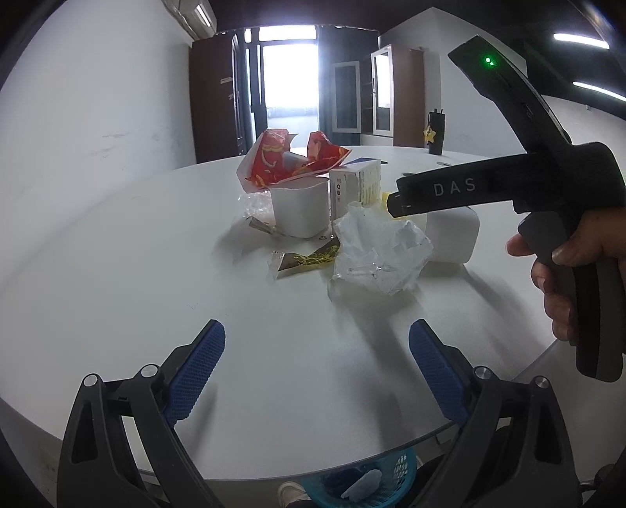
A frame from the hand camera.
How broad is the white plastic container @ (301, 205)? about 0.066m
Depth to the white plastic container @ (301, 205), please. about 0.258m
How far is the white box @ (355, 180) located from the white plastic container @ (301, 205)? about 0.065m
